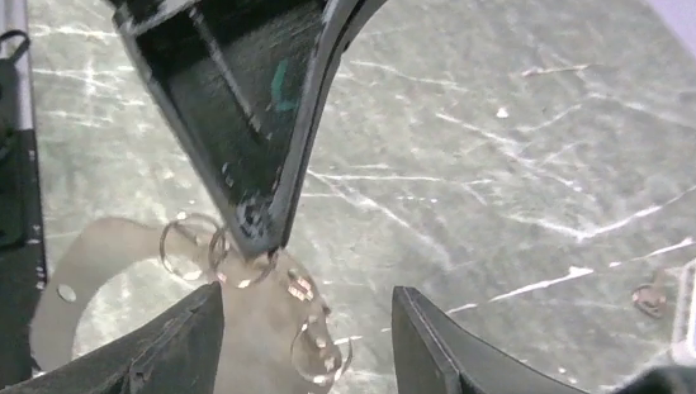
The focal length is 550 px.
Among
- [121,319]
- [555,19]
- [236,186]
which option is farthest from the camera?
[555,19]

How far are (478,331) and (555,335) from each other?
64 millimetres

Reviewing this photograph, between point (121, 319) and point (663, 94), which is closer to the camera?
point (121, 319)

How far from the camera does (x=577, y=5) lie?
677mm

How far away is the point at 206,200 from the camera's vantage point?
463 millimetres

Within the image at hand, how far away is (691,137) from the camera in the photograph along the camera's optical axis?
1.910ft

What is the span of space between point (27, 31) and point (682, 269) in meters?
0.654

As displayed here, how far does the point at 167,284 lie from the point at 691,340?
0.409 meters

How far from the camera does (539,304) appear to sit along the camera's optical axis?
0.452 meters

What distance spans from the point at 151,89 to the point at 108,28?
445 mm

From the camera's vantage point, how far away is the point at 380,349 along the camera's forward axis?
0.412m

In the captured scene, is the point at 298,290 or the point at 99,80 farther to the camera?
the point at 99,80

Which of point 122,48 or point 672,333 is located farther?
point 122,48

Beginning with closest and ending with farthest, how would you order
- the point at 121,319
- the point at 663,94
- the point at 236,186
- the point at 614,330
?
the point at 236,186
the point at 121,319
the point at 614,330
the point at 663,94

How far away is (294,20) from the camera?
0.179 meters

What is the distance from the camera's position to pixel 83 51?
53.5 cm

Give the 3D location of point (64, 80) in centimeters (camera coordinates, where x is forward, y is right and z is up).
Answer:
(51.2, -26.7, 10.9)

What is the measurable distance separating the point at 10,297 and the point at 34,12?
31.5cm

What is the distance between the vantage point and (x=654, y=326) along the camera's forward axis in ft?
1.496

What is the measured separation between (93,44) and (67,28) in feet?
0.118

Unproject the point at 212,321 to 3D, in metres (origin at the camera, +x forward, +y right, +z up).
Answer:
(0.139, -0.035, -0.032)

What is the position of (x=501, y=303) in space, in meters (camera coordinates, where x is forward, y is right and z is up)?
(0.448, 0.125, -0.087)

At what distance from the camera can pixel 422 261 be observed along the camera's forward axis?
1.506ft
